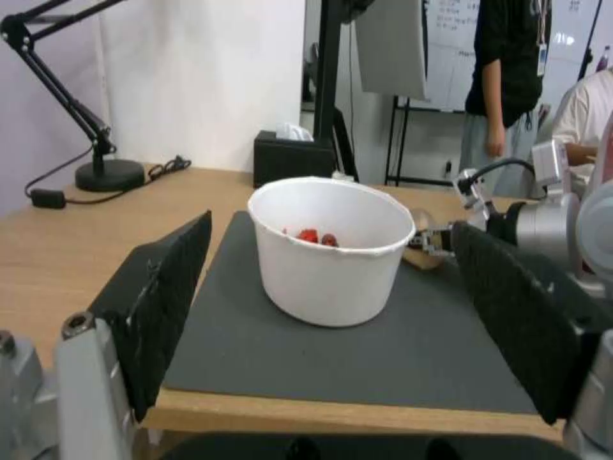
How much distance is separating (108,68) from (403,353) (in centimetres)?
92.5

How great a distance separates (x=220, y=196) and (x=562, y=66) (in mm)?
3360

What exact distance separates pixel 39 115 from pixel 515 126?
2.141 m

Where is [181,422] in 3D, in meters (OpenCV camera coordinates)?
(-0.130, 0.152, 0.322)

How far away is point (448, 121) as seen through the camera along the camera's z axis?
2.898m

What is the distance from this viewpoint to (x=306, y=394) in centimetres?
32.6

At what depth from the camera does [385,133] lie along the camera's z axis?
2945 millimetres

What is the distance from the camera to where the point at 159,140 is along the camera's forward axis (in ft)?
2.939

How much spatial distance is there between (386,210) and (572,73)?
3.355 meters

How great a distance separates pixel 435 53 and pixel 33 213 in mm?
2858

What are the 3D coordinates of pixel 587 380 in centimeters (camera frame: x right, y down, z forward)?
(7.2, 2.9, 7.8)

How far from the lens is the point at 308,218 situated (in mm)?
548

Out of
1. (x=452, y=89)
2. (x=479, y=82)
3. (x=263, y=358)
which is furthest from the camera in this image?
(x=452, y=89)

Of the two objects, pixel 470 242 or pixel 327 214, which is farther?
pixel 327 214

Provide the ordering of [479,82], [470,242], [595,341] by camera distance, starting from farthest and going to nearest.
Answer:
[479,82]
[470,242]
[595,341]

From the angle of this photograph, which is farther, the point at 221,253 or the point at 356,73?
the point at 356,73

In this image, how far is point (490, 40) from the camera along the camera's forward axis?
156.4cm

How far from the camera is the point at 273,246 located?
38.2 cm

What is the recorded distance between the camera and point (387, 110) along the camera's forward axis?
288.2 cm

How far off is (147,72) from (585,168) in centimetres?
210.2

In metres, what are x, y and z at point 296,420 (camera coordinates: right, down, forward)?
(-0.009, 0.145, 0.311)

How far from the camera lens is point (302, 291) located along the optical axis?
38.3 cm

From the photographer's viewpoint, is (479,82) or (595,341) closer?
(595,341)
